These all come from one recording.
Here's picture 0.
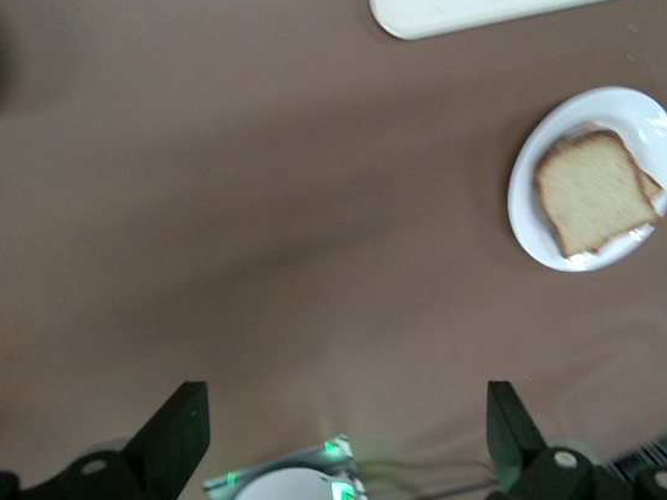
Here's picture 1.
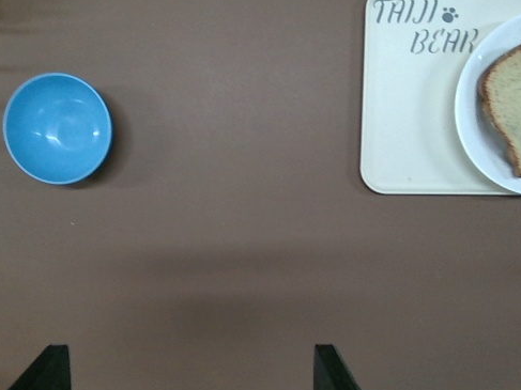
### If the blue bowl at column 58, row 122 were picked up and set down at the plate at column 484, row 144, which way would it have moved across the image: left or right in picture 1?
Right.

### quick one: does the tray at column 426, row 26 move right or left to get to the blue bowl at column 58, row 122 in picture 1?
Left.

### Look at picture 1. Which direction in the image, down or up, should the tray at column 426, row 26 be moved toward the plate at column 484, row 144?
Down.

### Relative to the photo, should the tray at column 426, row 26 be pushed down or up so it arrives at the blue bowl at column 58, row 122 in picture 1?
Down.

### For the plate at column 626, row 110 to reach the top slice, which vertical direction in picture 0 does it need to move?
Down.

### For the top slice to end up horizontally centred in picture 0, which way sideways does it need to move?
Left.

